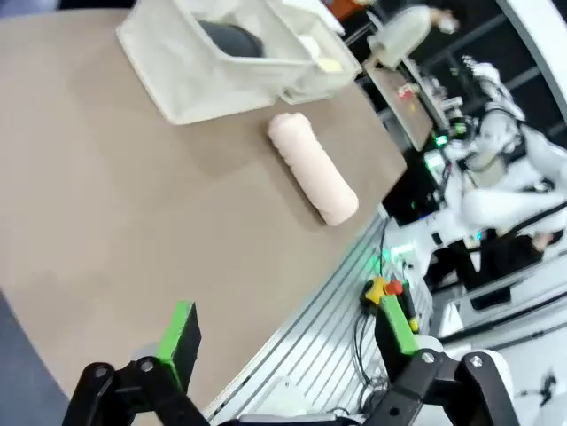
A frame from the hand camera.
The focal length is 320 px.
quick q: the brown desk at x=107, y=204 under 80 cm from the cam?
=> yes
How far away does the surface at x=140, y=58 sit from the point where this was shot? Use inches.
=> 16.1 in
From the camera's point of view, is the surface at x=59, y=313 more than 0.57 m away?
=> no
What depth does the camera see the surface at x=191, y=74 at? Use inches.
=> 15.2 in
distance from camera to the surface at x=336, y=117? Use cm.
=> 83.9 cm
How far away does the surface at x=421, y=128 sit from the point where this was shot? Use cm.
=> 209.2 cm
